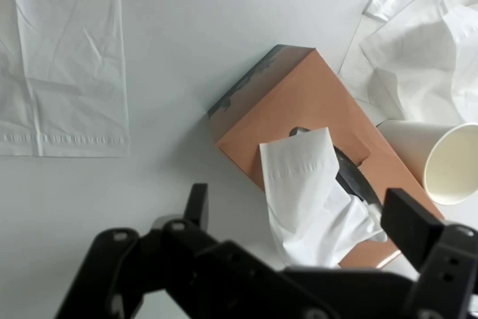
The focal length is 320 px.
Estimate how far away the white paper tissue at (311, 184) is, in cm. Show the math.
Actual span ≈ 11.7 cm
Opposite edges: (294, 135), (339, 262)
Apparent span = √((339 − 294)² + (262 − 135)²) = 135 px
Distance from the camera = focal length × actual span / apparent span = 320 × 11.7 / 135 = 27.7 cm
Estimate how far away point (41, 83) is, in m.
0.35
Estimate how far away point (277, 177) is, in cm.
26.8
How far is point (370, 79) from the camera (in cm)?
40.2
